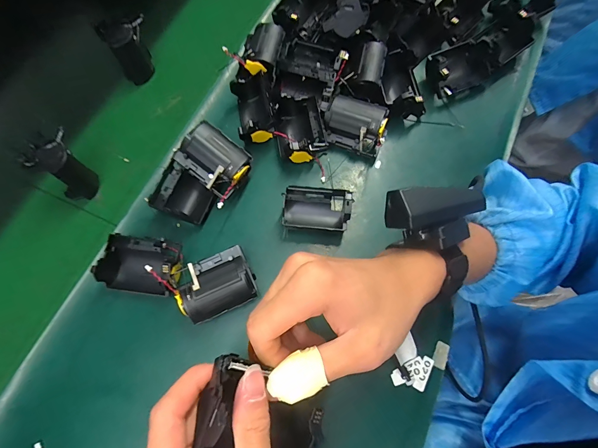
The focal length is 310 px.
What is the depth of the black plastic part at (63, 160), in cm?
34.4
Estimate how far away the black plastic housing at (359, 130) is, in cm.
35.9
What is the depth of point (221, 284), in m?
0.28
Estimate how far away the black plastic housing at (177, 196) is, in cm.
33.9
